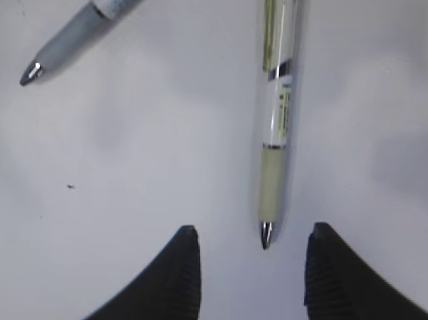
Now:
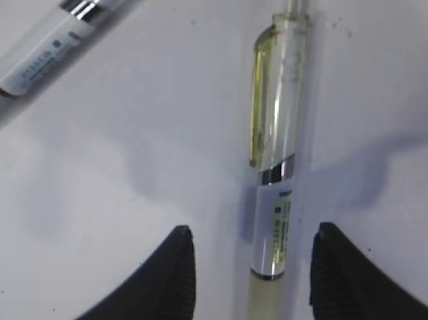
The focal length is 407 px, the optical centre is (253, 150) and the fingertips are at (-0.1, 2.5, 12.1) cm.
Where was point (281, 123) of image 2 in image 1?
[284, 33]
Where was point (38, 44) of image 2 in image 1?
out of view
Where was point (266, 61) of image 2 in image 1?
out of view
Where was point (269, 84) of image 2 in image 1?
[276, 9]
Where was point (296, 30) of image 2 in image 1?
out of view
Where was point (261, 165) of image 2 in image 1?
[270, 67]
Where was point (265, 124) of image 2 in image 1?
[273, 38]
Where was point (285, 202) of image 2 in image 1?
[286, 92]
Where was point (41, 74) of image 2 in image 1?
[125, 3]
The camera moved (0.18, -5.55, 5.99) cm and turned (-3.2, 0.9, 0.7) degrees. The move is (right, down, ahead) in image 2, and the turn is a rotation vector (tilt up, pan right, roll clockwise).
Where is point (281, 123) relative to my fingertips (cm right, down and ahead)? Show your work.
Same point in image 1: (284, 33)
Lens distortion: small
Corrected for the turn = (284, 33) rotated by (3.2, -0.9, -0.7) degrees = (276, 8)
Shift in y = 8 − 123 = -115 px
Pixels from centre = 8 − 150 = -142 px
Depth = (focal length × move down − pixels from centre × move ahead) ÷ shift = (407 × (-5.55) − (-142) × 5.99) ÷ (-115) = (-2258.85 − (-850.58)) ÷ (-115) = -1408.27 ÷ (-115) = 12.2 cm
Right of the camera = (x − centre x) × depth ÷ focal length = (281 − 253) × 12.2 ÷ 407 = 0.8 cm
Down from the camera = (y − centre y) × depth ÷ focal length = (123 − 150) × 12.2 ÷ 407 = -0.8 cm
From the fingertips = (right, down, depth) − fingertips = (0.8, -0.8, 12.2) − (-0.1, 2.5, 12.1) = (0.9, -3.3, 0.1) cm
Between the fingers? no
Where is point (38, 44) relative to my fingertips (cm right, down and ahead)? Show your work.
Same point in image 1: out of view, so can't triangulate
Estimated depth ≈ 12.3 cm
Right of the camera = (x − centre x) × depth ÷ focal length = (38 − 253) × 12.3 ÷ 407 = -6.5 cm
Down from the camera = (y − centre y) × depth ÷ focal length = (44 − 150) × 12.3 ÷ 407 = -3.2 cm
From the fingertips = (right, down, depth) − fingertips = (-6.5, -3.2, 12.3) − (-0.1, 2.5, 12.1) = (-6.4, -5.7, 0.2) cm
Between the fingers? no
